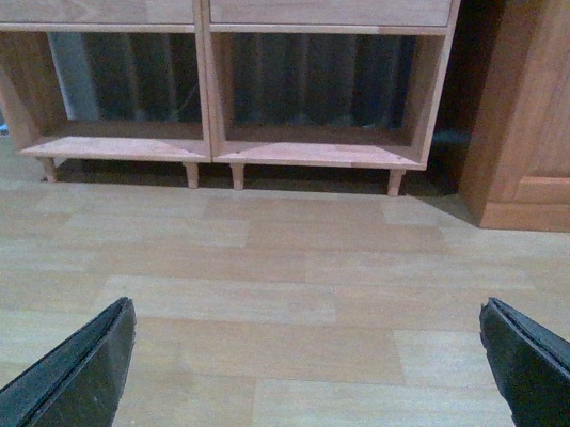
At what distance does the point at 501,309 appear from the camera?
0.10 metres

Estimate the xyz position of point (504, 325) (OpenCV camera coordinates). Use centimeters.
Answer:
(4.7, 2.4, 9.3)

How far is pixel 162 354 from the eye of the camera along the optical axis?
0.74m

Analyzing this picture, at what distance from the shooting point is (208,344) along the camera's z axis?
0.77 meters

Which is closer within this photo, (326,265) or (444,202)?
(326,265)

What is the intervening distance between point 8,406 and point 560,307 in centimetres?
101.3

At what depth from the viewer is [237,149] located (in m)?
1.25

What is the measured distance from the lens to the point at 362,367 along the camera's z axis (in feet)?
2.40

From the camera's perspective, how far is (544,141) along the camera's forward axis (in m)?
1.00

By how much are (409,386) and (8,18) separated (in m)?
1.20

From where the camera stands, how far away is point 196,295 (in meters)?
0.87

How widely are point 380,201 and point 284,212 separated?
277 millimetres

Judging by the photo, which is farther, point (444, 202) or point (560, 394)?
point (444, 202)

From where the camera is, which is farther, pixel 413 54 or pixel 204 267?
pixel 413 54

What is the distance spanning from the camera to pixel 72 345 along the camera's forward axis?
0.08 m

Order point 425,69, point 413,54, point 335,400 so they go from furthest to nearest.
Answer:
point 413,54 → point 425,69 → point 335,400

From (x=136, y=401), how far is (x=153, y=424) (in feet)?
0.17

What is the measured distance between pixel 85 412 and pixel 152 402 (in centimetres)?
65.6

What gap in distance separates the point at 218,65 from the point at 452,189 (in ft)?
2.46

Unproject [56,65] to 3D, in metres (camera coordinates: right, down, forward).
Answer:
(-0.713, -0.461, 1.294)

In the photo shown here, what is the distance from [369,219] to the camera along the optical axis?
112.3 cm

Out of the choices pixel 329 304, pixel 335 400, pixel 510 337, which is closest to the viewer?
pixel 510 337

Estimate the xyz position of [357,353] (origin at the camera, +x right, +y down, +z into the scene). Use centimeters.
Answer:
(12.8, 25.0, 75.8)
